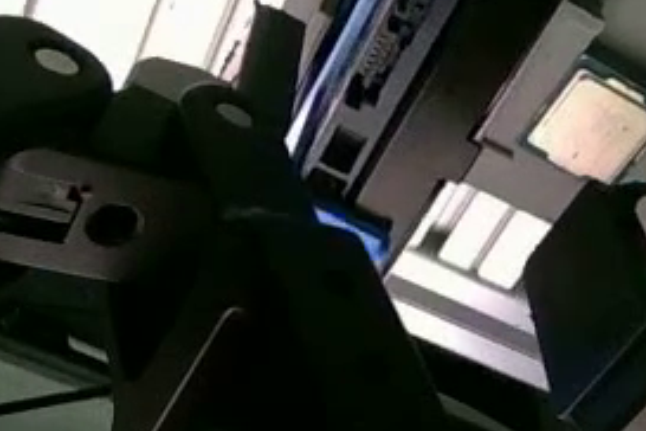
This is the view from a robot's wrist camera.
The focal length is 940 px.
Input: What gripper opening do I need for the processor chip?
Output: 3.3 centimeters
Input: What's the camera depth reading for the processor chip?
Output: 29.1 centimeters
